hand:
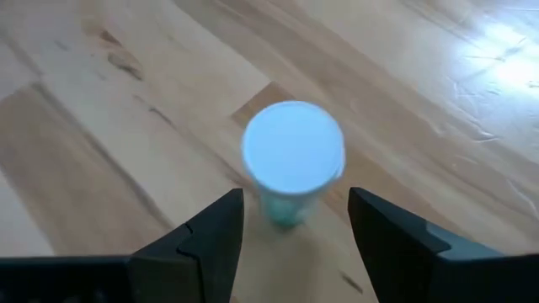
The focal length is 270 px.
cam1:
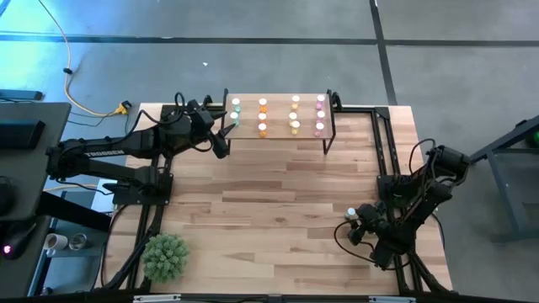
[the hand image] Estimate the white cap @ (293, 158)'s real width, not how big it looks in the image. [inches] 1.0
